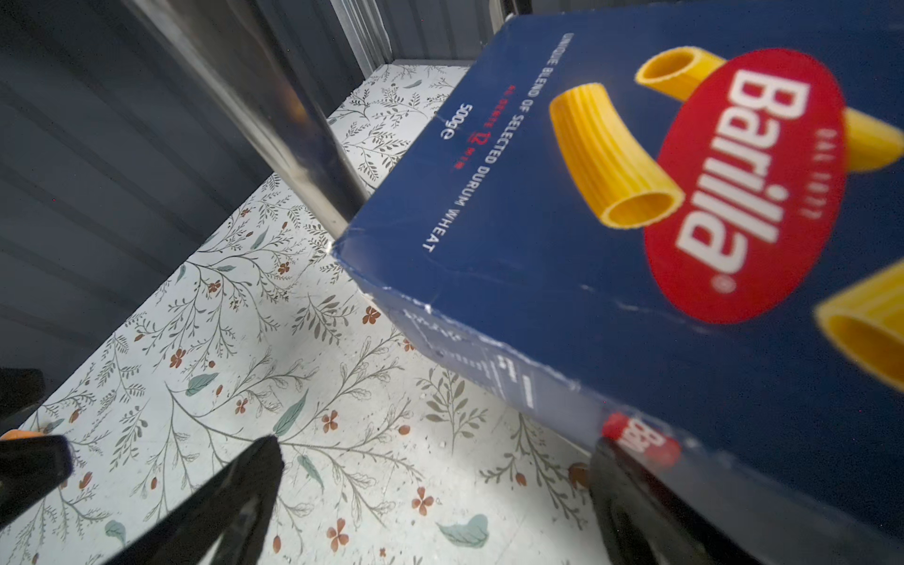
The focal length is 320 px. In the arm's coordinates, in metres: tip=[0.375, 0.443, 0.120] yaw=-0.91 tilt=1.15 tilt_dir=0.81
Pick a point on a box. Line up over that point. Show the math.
Box: pixel (626, 240)
Where the gripper would land: (494, 495)
Gap right in the picture ≈ 0.062 m
Gap up in the picture ≈ 0.043 m
Picture right, in the arm's axes = (cos(yaw), sin(yaw)) = (cos(-0.91), sin(-0.91)) = (0.614, -0.790)
Picture up, in the arm's axes = (-sin(yaw), cos(yaw)) = (0.790, 0.614)
Move = gap right · picture right + gap up · picture up = 0.062 · (0.614, -0.790) + 0.043 · (0.790, 0.614) = (0.072, -0.023) m
New position = tip + move = (0.375, 0.443) + (0.072, -0.023) = (0.447, 0.420) m
Distance to move = √(0.072² + (-0.023)²) = 0.076 m
Lined up before moving (within 0.02 m)? 0.076 ≥ 0.02, so no
